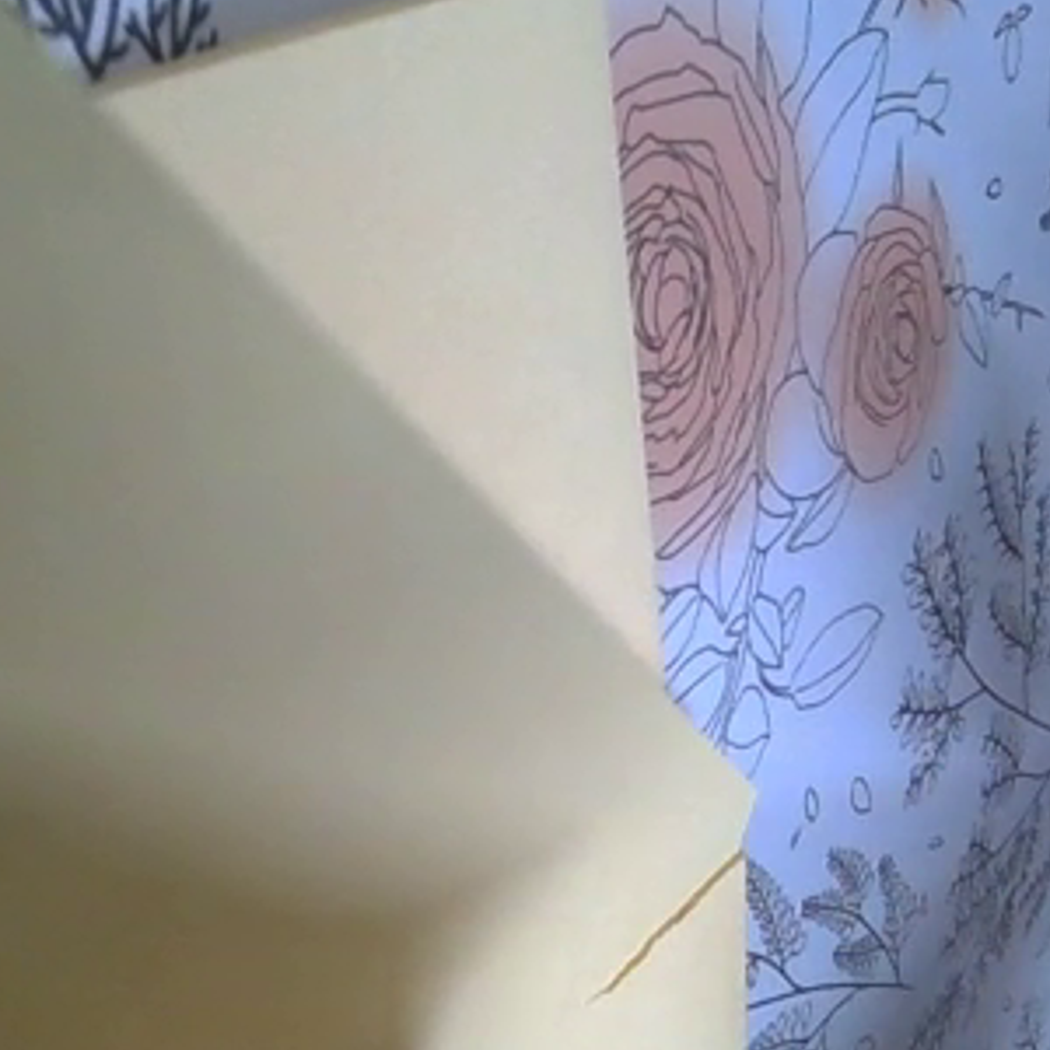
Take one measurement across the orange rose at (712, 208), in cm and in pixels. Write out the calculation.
True span ≈ 3.6 cm
Opposite edges: (698, 34), (736, 498)
Span in the image = √((736 - 698)² + (498 - 34)²) = 466 px
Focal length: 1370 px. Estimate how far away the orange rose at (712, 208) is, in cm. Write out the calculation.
Depth = focal length · true span / span in the image = 1370 · 3.6 / 466 = 10.6 cm
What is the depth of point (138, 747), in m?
0.068
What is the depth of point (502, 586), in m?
0.087
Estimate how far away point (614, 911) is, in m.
0.107
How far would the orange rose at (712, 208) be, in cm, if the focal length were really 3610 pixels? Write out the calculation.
Depth = focal length · true span / span in the image = 3610 · 3.6 / 466 = 27.9 cm
